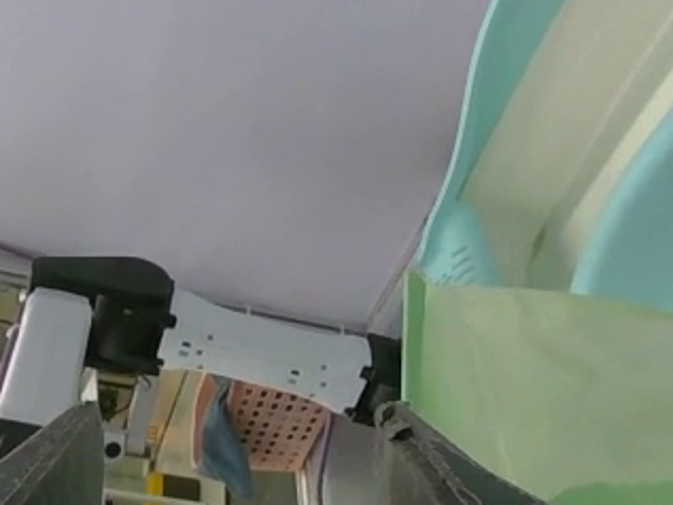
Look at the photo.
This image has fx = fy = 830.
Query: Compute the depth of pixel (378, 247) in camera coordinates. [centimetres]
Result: Looks like 112.9 cm.
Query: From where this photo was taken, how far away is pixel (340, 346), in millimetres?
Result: I'd say 775 mm.
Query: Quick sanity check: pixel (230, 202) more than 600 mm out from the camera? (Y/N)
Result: Y
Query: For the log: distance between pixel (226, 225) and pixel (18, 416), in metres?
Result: They're about 0.524 m apart.
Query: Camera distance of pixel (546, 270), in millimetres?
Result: 804 mm.
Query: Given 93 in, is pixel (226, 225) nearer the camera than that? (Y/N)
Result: Y
